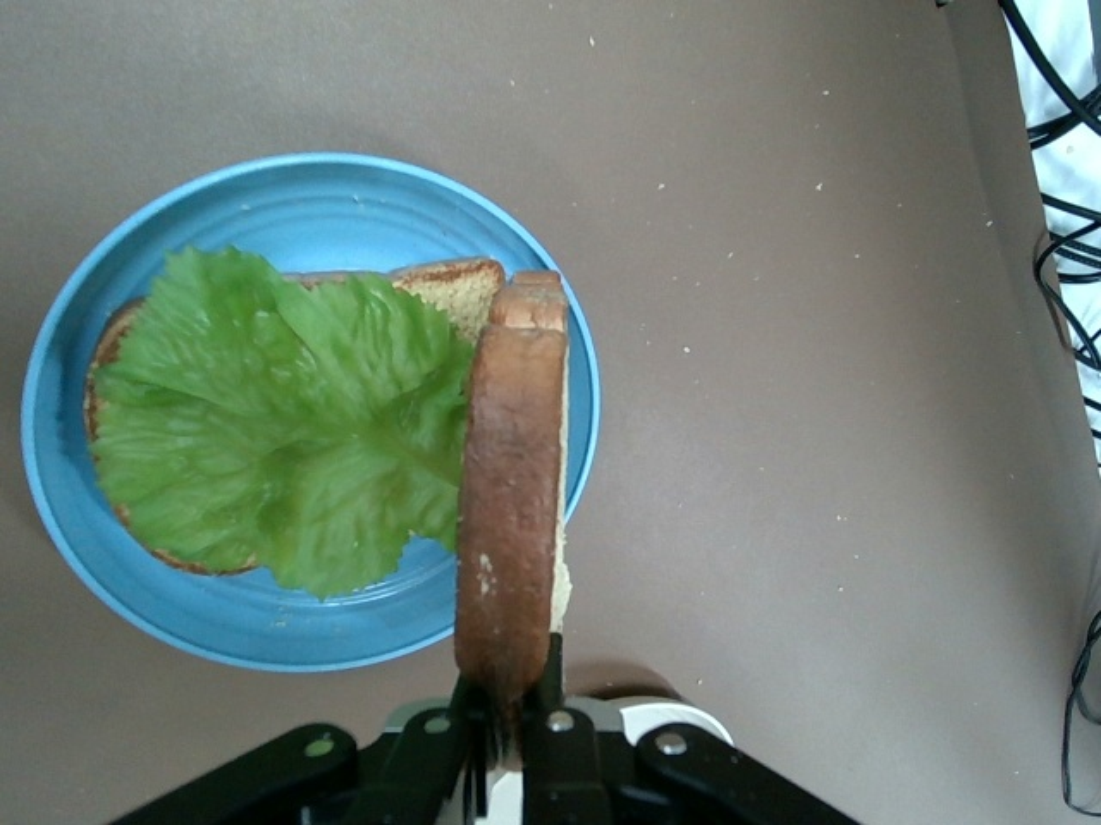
[request] Measure the top bread slice at 511,499 for me, longest side.
[reply] 3.7 in
[request] Quick check: width of the top bread slice at 511,499?
[reply] 0.7 in
[request] What's the range from the camera to the blue plate at 329,205?
[reply] 9.0 in
